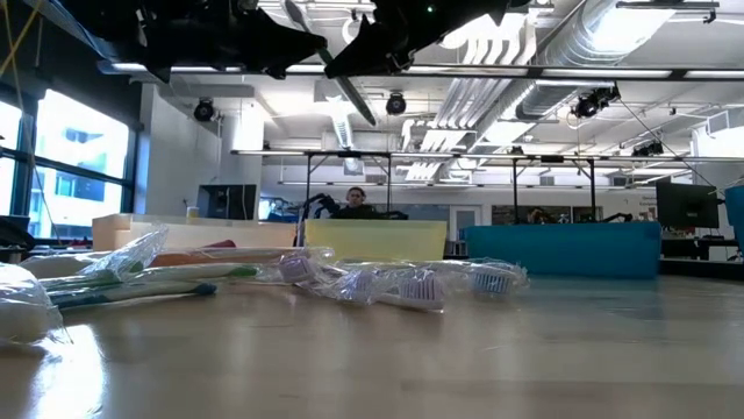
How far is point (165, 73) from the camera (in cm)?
47.5
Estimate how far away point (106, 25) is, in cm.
41.1
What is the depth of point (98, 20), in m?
0.409
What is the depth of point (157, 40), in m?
0.446
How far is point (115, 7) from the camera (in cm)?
41.6
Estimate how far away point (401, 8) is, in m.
0.365
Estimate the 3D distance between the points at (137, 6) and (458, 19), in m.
0.361
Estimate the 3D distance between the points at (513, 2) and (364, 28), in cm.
18.5
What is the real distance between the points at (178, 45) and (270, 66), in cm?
11.8
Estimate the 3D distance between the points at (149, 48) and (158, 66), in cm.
2.2
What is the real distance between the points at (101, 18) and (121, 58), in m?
0.058
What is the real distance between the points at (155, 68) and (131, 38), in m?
0.036
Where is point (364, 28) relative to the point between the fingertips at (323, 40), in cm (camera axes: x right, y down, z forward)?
4.9, -0.2, -2.5
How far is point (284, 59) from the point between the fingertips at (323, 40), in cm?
5.6
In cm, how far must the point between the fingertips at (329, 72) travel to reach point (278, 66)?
6.7
